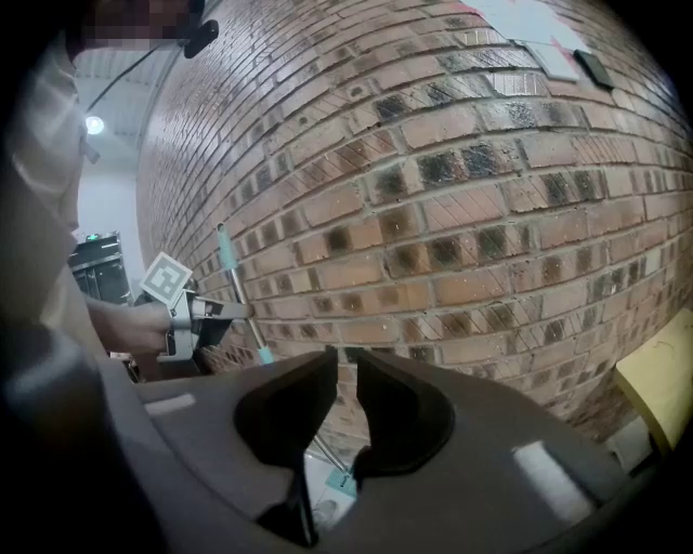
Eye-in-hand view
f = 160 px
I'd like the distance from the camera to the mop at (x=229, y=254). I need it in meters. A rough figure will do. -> About 0.27 meters
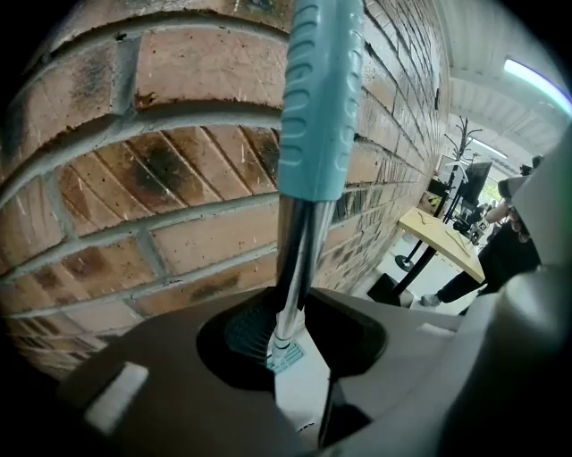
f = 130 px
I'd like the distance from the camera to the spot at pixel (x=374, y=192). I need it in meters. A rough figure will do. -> About 0.24 meters
